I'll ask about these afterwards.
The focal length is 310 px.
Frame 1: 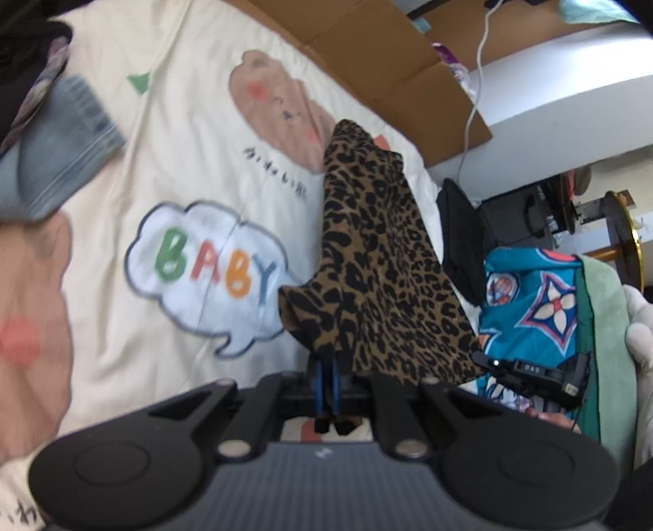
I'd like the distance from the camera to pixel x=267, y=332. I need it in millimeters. 277 millimetres
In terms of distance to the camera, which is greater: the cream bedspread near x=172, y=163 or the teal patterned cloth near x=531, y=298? The teal patterned cloth
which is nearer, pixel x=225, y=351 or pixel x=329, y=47 Pixel x=225, y=351
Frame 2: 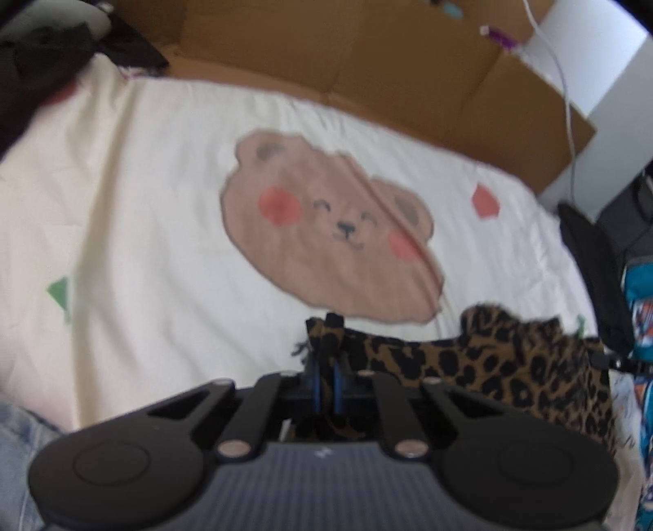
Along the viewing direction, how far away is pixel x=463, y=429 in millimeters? 62 millimetres
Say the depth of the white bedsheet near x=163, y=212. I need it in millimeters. 189 millimetres
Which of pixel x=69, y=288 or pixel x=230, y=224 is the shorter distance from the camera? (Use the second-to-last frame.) Pixel x=69, y=288
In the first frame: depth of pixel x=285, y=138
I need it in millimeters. 357 millimetres
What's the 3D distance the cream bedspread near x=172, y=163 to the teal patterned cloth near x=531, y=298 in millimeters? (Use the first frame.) 756 millimetres
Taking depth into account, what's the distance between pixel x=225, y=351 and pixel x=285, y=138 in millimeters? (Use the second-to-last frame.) 276 millimetres
